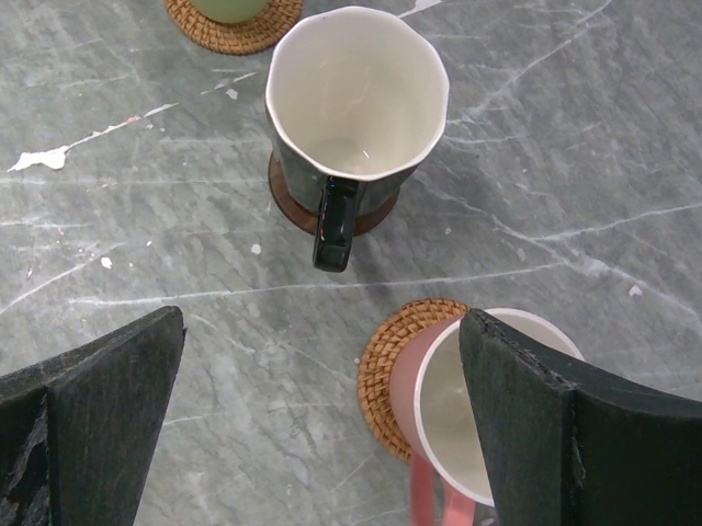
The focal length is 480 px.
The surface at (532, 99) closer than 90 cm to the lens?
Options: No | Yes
Yes
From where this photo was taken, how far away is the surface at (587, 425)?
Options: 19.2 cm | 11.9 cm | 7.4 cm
7.4 cm
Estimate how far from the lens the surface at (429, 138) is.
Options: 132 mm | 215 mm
215 mm
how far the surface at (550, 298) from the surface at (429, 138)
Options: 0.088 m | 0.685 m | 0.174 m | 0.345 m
0.174 m
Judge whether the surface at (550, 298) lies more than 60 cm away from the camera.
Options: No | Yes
No
